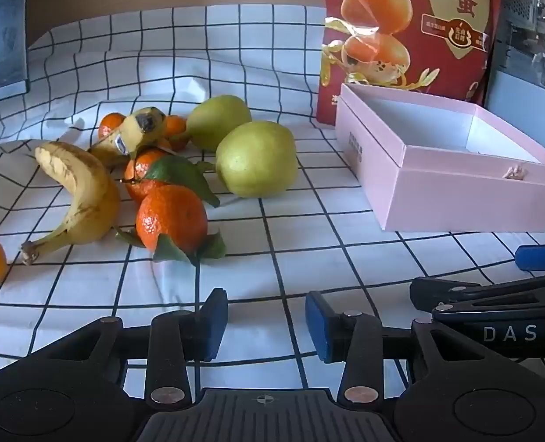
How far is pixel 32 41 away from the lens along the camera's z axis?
335mm

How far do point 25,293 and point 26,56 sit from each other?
0.271 metres

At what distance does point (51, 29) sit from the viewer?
338 millimetres

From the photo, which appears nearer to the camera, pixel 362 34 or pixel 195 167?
pixel 195 167

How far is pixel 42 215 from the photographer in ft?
0.754

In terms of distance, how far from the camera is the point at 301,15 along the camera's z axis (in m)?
0.400

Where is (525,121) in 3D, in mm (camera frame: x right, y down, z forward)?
(359, -139, 346)

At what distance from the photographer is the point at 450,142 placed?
1.254 feet

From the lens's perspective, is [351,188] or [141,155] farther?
[351,188]

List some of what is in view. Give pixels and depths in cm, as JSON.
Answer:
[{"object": "checked cloth", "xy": [307, 247], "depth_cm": 21.2}]

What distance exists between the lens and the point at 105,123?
305 millimetres

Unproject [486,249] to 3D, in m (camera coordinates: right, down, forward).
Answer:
(0.165, 0.022, 0.214)

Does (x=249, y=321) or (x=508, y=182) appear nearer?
(x=249, y=321)

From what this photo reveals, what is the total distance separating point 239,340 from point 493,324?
0.113 metres

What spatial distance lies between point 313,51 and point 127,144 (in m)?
0.320

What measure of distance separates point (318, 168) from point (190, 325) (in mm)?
243

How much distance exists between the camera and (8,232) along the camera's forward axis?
0.207 meters

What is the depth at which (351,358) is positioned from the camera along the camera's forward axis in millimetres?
75
